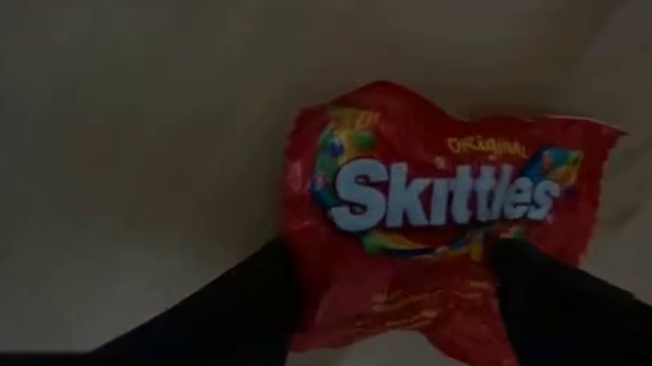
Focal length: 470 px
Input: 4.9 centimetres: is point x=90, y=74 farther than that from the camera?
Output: Yes.
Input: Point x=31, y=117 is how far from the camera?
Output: 8.6 centimetres.
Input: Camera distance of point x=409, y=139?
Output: 8.8 centimetres.
